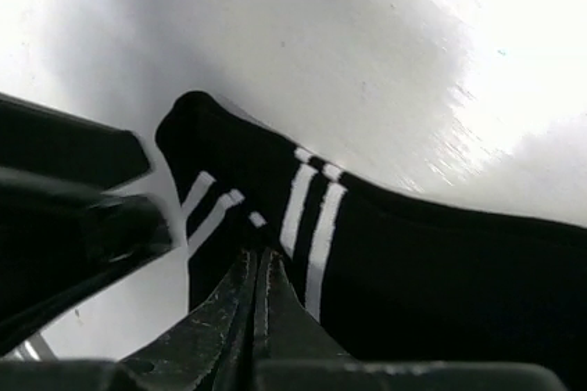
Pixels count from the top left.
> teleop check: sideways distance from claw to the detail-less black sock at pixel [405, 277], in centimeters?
right 3.4
